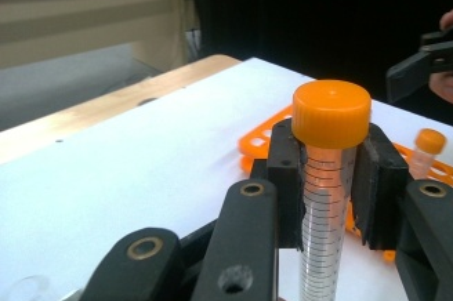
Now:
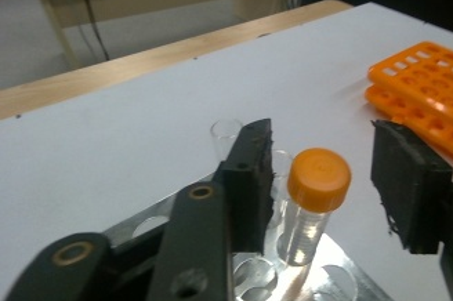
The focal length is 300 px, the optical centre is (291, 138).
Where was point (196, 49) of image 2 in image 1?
[65, 124]
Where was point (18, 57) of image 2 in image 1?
out of view
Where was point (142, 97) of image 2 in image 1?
out of view
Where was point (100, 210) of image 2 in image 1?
out of view
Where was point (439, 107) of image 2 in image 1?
hidden
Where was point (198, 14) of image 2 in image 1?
[91, 59]
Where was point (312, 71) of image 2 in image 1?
[192, 140]
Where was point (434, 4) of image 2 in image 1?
[322, 46]
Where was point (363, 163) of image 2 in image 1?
hidden
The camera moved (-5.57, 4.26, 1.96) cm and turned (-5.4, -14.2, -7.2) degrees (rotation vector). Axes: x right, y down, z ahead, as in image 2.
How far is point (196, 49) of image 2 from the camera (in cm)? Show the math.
Same point in image 1: (65, 124)
Lens distortion: small
With the camera's turn undone = (65, 124) rotated by (5.4, 14.2, 7.2) degrees = (168, 79)
Parallax in y = 79 − 49 = 30 px
Pixels from centre = 79 − 138 = -59 px
Depth = (focal length × move down − pixels from centre × move ahead) / parallax = (300 × 4.26 − (-59) × 1.96) / 30 = (1278 − (-115.64)) / 30 = 1393.64 / 30 = 46.5 cm
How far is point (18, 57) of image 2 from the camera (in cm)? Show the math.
Same point in image 1: out of view, so can't triangulate
Estimated depth ≈ 169.3 cm
